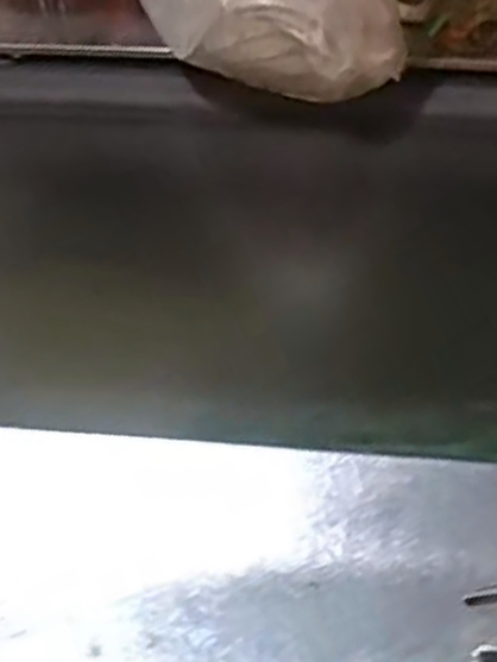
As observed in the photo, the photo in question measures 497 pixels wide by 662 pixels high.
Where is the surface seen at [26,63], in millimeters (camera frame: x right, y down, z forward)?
(-237, -284, 997)

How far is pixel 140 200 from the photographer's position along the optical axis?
97.0 cm

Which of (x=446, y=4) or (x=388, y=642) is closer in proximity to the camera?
(x=388, y=642)

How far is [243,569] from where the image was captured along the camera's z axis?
569mm

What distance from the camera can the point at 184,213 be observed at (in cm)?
97.2

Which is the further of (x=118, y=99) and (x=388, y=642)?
(x=118, y=99)

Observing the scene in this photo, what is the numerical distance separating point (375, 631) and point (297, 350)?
1.545 feet

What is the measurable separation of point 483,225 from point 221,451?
0.42m

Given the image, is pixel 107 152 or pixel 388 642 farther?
pixel 107 152

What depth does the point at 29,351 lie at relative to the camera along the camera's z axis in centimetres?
105.4

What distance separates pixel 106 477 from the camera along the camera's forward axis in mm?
603

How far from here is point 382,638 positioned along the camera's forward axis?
545 millimetres

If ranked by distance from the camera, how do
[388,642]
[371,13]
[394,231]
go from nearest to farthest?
[388,642] < [371,13] < [394,231]

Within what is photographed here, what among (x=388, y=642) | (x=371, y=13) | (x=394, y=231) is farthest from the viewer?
(x=394, y=231)

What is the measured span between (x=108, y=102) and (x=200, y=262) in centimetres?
19.0

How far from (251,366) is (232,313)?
2.33 inches

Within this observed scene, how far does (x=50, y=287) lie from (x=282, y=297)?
0.25 meters

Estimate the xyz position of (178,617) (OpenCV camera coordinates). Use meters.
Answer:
(-0.038, 0.157, 0.554)

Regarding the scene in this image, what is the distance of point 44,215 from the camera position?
98.6cm

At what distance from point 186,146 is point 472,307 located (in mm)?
329

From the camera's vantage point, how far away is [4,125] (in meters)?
0.97

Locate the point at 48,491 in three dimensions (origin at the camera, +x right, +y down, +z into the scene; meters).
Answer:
(-0.122, 0.096, 0.604)

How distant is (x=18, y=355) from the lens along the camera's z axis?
1.06 meters
